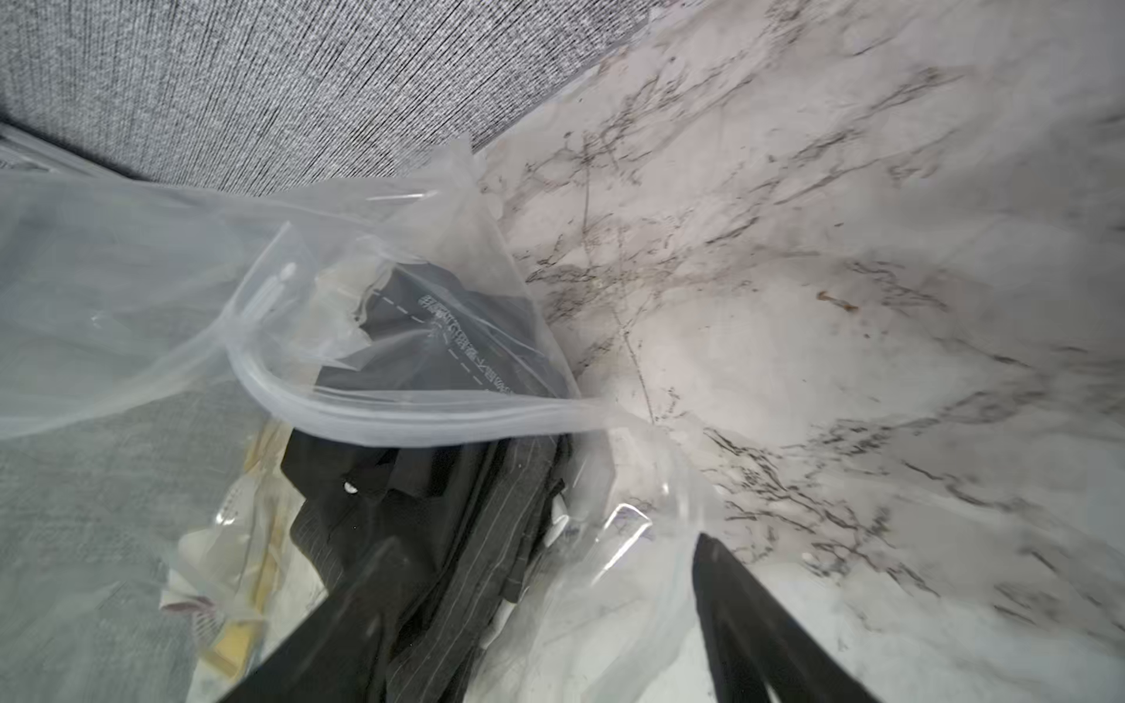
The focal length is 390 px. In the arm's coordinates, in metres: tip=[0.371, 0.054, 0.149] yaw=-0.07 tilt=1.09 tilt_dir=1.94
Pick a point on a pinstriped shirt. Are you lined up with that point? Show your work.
Pinstriped shirt: pixel (439, 505)
Going straight down, the gripper lands at: (731, 560)
Error right in the picture ≈ -0.149 m
Error up in the picture ≈ 0.026 m
Picture right, in the arm's axes = (cos(yaw), sin(yaw)) = (cos(-0.07), sin(-0.07)) = (0.998, -0.070)
Picture up, in the arm's axes = (-sin(yaw), cos(yaw)) = (0.070, 0.998)
Move = error right × picture right + error up × picture up = -0.149 × (0.998, -0.070) + 0.026 × (0.070, 0.998) = (-0.147, 0.036) m
Target = tip + move = (0.371, 0.054) + (-0.147, 0.036) = (0.224, 0.090) m
Distance to move = √((-0.147)² + 0.036²) = 0.151 m
Lined up (within 0.02 m)? 0.151 ≥ 0.02, so no
